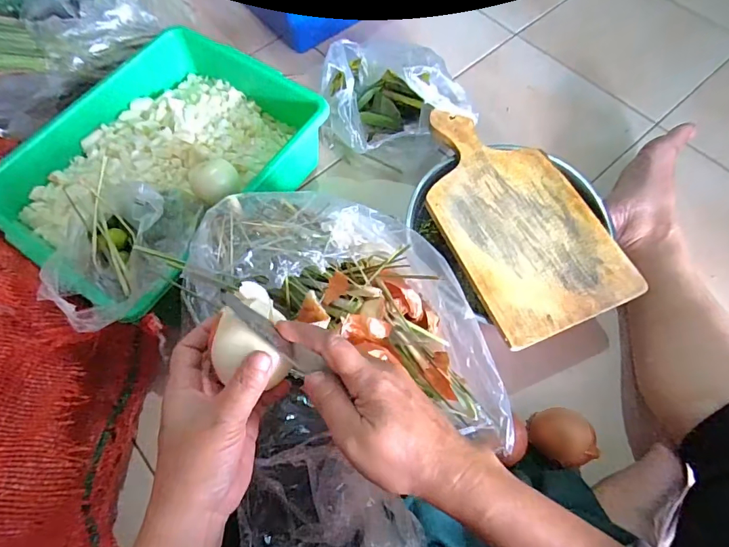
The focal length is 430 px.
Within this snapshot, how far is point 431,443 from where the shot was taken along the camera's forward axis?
26.3 centimetres

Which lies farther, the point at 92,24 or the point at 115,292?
the point at 92,24

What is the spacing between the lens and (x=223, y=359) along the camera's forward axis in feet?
0.978

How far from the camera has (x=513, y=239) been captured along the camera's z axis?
20.85 inches

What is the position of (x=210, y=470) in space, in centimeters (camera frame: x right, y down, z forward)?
(-9.6, 12.3, 26.9)

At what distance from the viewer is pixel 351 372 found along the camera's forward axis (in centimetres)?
27.8

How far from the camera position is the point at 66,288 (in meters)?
0.458

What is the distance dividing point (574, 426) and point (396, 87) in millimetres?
567

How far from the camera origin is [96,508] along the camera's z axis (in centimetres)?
46.9

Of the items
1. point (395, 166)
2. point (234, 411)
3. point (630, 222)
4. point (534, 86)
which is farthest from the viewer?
point (534, 86)

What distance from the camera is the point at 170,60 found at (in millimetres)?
664

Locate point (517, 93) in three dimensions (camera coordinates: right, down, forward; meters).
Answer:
(0.261, -0.308, 0.744)

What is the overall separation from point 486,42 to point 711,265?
52.6cm

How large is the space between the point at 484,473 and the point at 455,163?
16.52 inches

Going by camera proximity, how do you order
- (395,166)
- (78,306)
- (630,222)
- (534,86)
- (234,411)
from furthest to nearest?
(534,86) > (395,166) > (630,222) > (78,306) > (234,411)

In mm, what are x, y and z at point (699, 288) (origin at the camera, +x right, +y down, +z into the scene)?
(389, 17, 504)

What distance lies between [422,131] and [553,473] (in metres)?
0.470

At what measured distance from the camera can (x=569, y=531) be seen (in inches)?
9.99

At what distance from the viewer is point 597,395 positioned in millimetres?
537

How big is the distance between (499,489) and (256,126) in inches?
22.51

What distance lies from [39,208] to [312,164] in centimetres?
37.4

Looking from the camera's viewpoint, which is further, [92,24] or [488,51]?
[488,51]

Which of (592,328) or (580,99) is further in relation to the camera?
(580,99)
